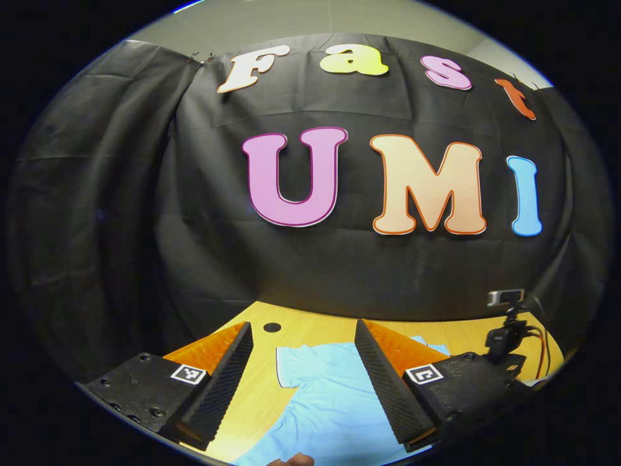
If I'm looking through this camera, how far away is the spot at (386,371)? The spot at (386,371) sits about 74 mm away.
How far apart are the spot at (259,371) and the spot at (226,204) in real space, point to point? ~544 mm
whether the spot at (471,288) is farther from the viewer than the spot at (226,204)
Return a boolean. false
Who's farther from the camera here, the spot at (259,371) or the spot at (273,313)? The spot at (273,313).
